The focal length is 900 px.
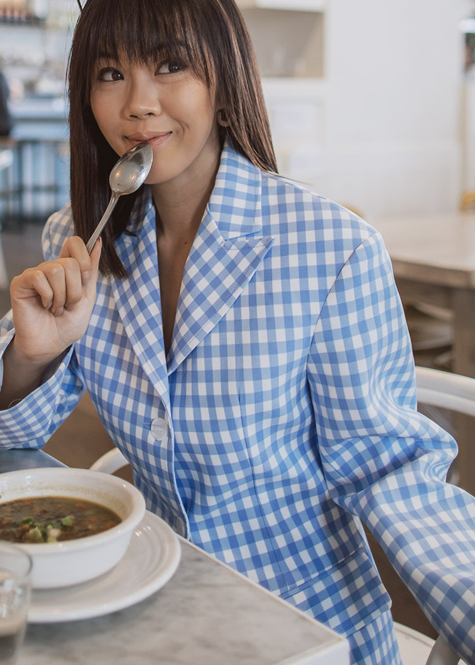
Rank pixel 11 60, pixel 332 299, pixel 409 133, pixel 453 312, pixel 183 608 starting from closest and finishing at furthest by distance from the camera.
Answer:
pixel 183 608
pixel 332 299
pixel 453 312
pixel 409 133
pixel 11 60

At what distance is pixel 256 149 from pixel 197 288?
0.73ft

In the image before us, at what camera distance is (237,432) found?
105 cm

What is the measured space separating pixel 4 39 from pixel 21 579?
11301mm

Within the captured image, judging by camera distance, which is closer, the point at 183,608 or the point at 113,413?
the point at 183,608

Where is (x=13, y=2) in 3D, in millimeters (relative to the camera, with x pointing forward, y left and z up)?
(11013, 2877, 4245)

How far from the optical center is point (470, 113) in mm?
5304

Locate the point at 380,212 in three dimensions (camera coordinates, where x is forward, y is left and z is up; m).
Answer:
(4.98, -0.78, 0.66)

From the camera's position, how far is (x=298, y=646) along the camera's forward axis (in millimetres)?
700

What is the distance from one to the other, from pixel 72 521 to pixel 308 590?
37 cm

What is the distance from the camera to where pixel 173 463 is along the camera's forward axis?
1078 millimetres

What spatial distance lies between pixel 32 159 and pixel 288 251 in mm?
8621

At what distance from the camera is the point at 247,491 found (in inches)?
42.4

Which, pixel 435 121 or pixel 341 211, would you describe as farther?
pixel 435 121

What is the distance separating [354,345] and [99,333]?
0.33 m

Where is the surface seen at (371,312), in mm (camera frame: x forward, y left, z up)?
(1038, -150, 25)

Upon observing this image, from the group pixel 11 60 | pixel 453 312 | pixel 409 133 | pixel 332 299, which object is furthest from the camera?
pixel 11 60

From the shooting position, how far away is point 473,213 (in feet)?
12.6

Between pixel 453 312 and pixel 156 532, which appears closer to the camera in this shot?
pixel 156 532

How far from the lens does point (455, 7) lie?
508 cm

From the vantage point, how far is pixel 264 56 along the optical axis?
4734 millimetres

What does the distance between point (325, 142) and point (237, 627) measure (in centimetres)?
405

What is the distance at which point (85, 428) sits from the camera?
3.47 metres
